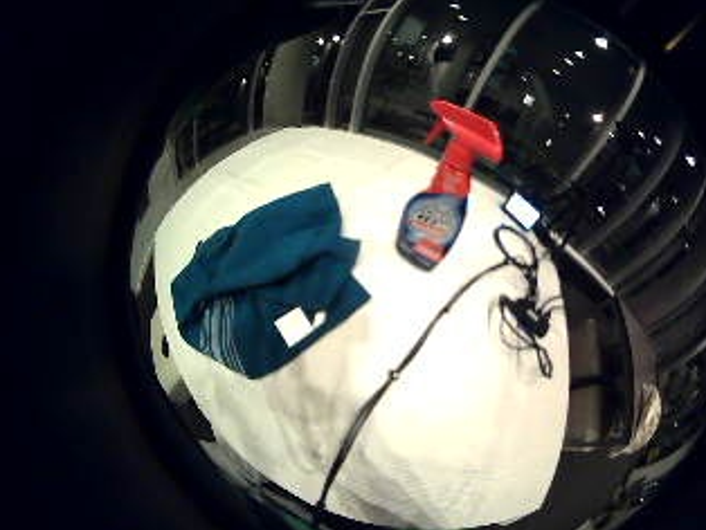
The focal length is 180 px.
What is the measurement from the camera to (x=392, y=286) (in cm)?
28.5

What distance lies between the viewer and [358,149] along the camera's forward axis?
0.607 meters

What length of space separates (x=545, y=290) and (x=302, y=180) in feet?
2.314

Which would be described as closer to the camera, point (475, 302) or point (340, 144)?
point (475, 302)

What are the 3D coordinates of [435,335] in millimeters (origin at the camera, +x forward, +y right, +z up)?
(238, 114, -106)

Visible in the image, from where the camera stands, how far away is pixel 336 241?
30.5 centimetres

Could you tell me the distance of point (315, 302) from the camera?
0.869 feet

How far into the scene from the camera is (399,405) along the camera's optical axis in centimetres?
18.7

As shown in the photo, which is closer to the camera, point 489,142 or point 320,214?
point 489,142

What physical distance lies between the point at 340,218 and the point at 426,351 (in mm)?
275

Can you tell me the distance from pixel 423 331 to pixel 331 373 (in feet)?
0.471

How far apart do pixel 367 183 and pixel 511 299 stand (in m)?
0.431

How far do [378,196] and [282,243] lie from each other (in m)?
0.241

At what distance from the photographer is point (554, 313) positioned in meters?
0.230

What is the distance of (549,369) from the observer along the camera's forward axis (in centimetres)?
15.2

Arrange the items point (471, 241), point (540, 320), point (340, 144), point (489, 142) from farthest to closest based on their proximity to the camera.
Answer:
point (340, 144), point (471, 241), point (540, 320), point (489, 142)

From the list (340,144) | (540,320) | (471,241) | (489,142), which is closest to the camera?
(489,142)

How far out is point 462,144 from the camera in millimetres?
139

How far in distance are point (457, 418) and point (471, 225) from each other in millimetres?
404

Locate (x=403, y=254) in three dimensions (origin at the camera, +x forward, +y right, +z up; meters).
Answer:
(0.310, 0.087, 0.018)

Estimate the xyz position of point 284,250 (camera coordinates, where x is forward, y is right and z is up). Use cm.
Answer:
(30.4, -11.7, 2.4)

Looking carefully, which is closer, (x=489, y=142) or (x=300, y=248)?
(x=489, y=142)

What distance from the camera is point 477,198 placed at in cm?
44.0
